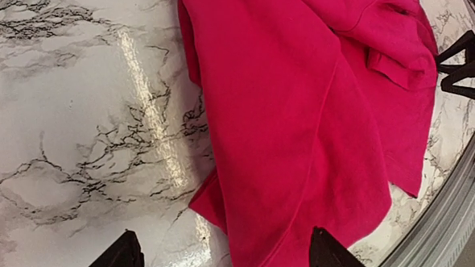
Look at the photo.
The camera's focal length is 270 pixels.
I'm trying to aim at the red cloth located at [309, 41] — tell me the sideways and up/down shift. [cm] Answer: 5.2 right, 5.6 up
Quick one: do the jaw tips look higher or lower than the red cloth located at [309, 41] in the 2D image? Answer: lower
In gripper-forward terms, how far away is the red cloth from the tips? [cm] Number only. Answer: 9.6
